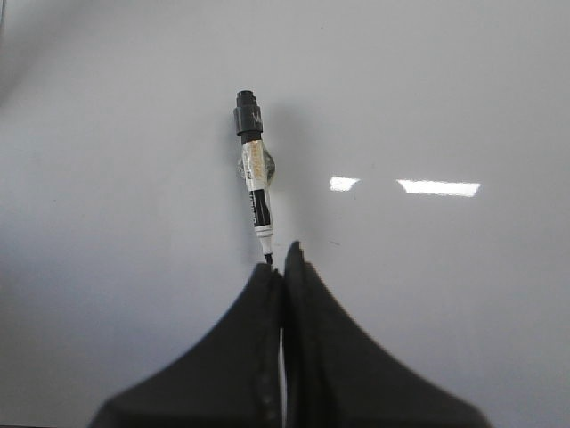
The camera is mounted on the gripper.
(1) Report the point-to-point distance between the marker at pixel (254, 174) and the surface at (539, 375). Reply in plain English.
Solution: That's roughly 27.5cm.
(2) Distance from camera to the marker at pixel (254, 174): does it exceed 20cm?
Solution: Yes
(3) What's the distance to the surface at (403, 88) from the camera position? Reply in plain English.
Solution: Roughly 36.6cm from the viewpoint.
(4) distance camera the surface at (539, 375)
Reply in plain English.
Solution: The camera is 34.7cm from the surface at (539, 375).
(5) What's the distance from my viewpoint to the surface at (169, 95)? Reply in plain English.
Solution: Its depth is about 37.1cm.
(6) Looking at this photo, what's the depth of the surface at (285, 114)? Reply in plain English.
Solution: 36.8cm, roughly.
